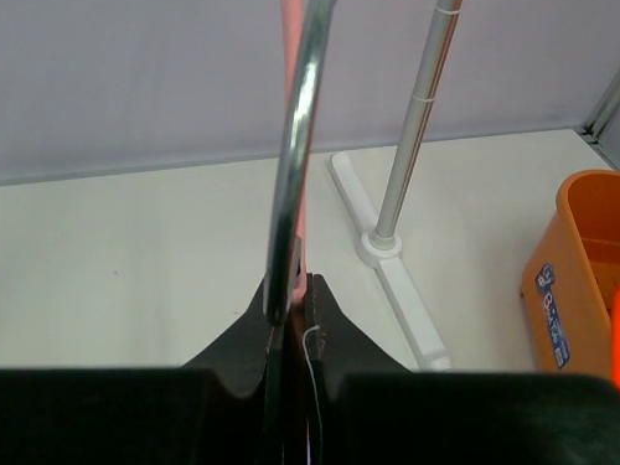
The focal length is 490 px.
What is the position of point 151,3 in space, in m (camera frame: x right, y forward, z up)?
(-0.191, 0.574, 0.278)

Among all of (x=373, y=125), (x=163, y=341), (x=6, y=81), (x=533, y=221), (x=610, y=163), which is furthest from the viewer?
(x=610, y=163)

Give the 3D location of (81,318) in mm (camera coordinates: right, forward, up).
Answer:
(-265, 557, -99)

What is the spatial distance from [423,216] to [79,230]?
486 millimetres

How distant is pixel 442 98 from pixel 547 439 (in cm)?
84.7

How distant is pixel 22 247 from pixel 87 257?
0.085 metres

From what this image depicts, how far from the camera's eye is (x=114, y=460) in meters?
0.031

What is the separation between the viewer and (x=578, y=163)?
2.821ft

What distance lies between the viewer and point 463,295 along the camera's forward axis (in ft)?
2.079

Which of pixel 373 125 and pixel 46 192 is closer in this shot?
pixel 46 192

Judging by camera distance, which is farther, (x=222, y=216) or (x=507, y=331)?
(x=222, y=216)

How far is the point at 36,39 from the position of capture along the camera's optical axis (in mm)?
569

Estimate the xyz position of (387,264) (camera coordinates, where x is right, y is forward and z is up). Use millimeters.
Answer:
(100, 630, -42)

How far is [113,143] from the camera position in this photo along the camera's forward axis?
70.8 centimetres

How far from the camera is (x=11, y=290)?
571mm

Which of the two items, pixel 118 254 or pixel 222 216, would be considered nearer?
pixel 118 254

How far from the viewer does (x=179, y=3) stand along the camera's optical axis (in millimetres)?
583

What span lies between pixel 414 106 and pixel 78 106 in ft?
1.495

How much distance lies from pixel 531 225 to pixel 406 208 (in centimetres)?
19.5

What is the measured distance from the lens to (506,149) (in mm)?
866

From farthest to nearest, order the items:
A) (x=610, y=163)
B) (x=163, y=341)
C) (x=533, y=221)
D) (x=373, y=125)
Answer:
(x=610, y=163) > (x=373, y=125) > (x=533, y=221) > (x=163, y=341)

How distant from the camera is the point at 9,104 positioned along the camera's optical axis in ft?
2.038

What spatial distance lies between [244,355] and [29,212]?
0.681 m
